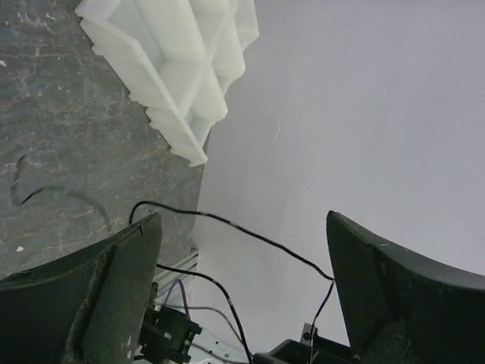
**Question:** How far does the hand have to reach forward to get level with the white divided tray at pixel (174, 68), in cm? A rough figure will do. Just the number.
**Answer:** 39

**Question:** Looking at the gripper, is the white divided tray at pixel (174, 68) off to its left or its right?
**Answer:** left

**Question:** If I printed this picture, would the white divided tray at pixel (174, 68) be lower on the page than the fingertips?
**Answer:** no

